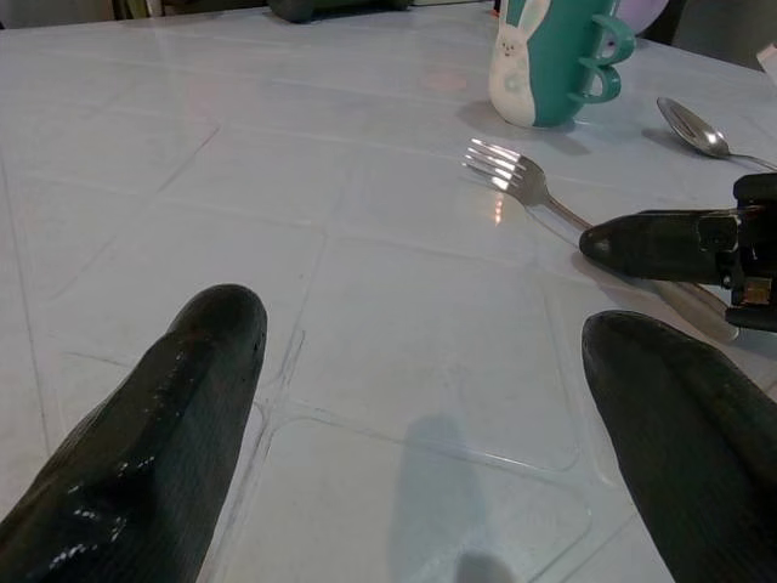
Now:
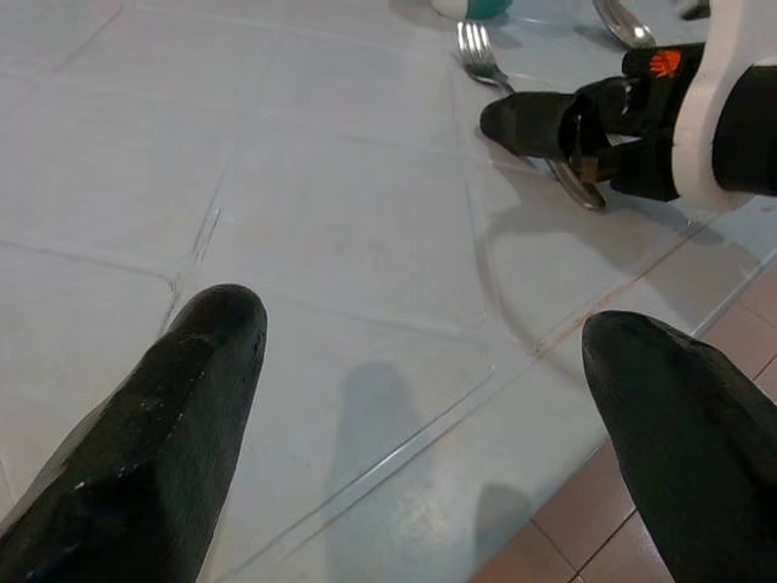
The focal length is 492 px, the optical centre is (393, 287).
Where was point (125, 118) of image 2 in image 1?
[218, 235]
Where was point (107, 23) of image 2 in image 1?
[204, 143]
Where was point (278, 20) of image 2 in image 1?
[355, 134]
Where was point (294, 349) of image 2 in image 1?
[380, 489]
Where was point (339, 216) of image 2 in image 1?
[420, 339]
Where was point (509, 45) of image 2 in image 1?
[577, 152]
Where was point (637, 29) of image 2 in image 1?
[710, 135]
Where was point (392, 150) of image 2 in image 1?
[469, 266]
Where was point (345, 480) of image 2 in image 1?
out of view
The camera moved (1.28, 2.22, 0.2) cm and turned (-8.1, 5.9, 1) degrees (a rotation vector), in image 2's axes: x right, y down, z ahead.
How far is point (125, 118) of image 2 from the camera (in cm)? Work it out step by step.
Match in image 1: (218, 235)
Lens distortion: small
With the camera's turn undone = (218, 235) rotated by (8.1, -5.9, -1) degrees = (151, 163)
Shift in y = 163 − 118 = 45 px
Pixels from centre = 163 − 287 = -124 px
Depth = (focal length × move down − pixels from centre × move ahead) ÷ shift = (492 × 2.22 − (-124) × 0.2) ÷ 45 = (1092.24 − (-24.8)) ÷ 45 = 1117.04 ÷ 45 = 24.8 cm
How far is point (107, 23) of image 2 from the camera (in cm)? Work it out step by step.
Match in image 1: (204, 143)
Lens distortion: small
With the camera's turn undone = (204, 143) rotated by (8.1, -5.9, -1) degrees = (127, 59)
Shift in y = 59 − 23 = 36 px
Pixels from centre = 59 − 287 = -228 px
Depth = (focal length × move down − pixels from centre × move ahead) ÷ shift = (492 × 2.22 − (-228) × 0.2) ÷ 36 = (1092.24 − (-45.6)) ÷ 36 = 1137.84 ÷ 36 = 31.6 cm
